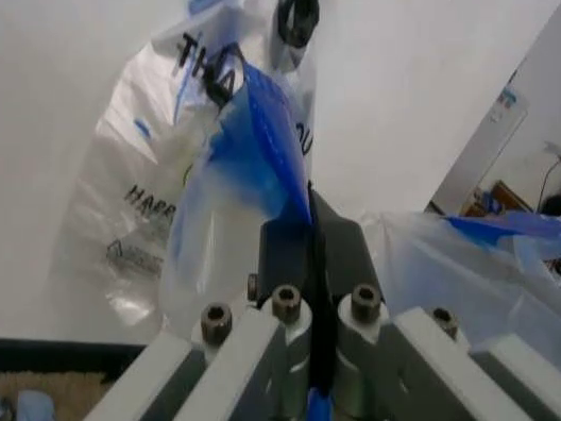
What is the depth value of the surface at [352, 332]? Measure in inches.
Depth: 3.2 inches.
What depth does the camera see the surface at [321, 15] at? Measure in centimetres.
I'd estimate 45.3 centimetres.
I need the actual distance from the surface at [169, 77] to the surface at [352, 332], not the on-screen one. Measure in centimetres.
~36.6 centimetres
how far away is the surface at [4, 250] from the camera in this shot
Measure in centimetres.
Estimated at 42.4 centimetres.
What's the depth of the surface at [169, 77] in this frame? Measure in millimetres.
Its depth is about 389 millimetres.
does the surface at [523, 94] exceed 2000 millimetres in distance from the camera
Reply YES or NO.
YES
